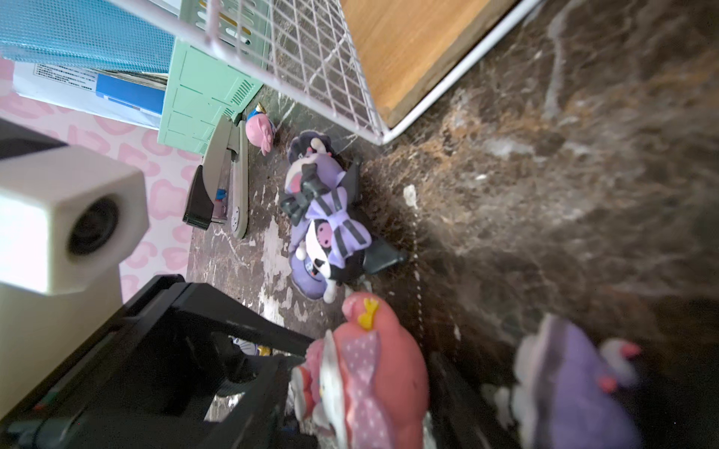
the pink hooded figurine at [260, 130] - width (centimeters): 2.8
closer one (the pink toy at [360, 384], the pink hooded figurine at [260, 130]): pink toy
